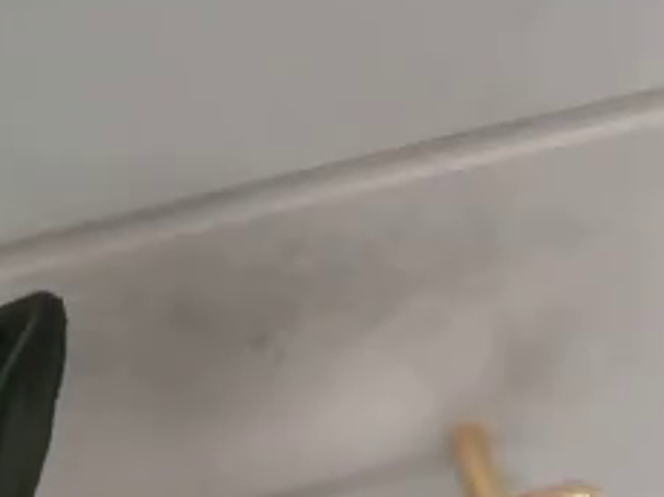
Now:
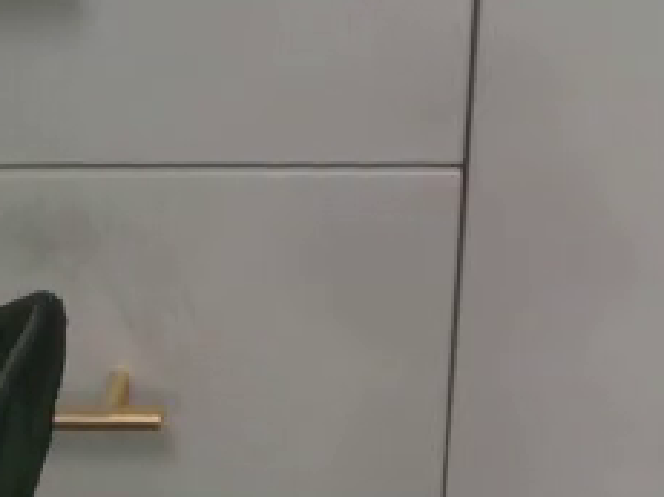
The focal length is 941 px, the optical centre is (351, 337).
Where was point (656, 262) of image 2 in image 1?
out of view
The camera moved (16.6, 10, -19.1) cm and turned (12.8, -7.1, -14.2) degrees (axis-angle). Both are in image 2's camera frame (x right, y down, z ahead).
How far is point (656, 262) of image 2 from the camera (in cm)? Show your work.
Match in image 1: out of view, so can't triangulate
Depth ~ 40.6 cm
